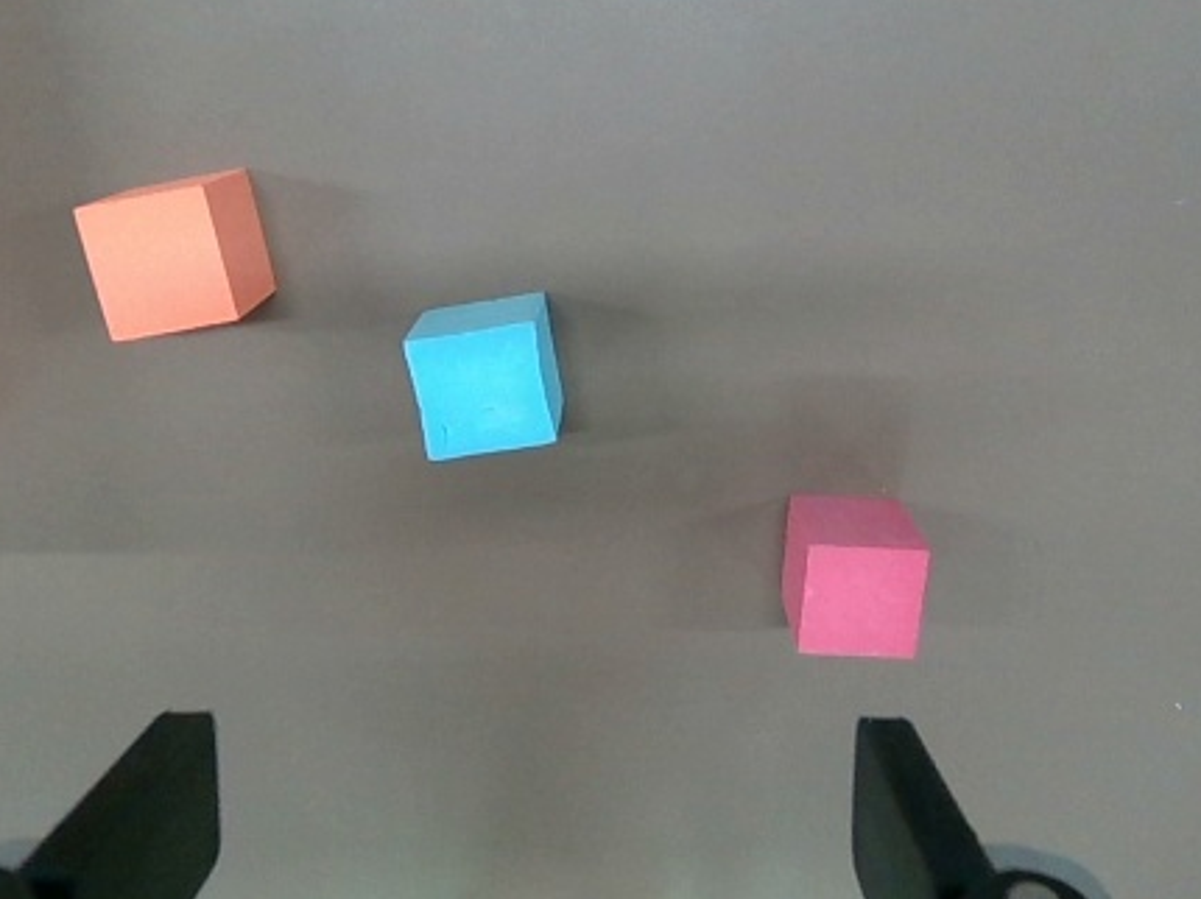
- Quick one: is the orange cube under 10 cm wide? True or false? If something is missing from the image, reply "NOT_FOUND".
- True
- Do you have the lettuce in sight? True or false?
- False
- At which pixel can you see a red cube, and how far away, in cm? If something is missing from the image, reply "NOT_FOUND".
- 861,573, 51.5 cm
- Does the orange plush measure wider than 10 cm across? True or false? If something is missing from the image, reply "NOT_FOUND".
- NOT_FOUND
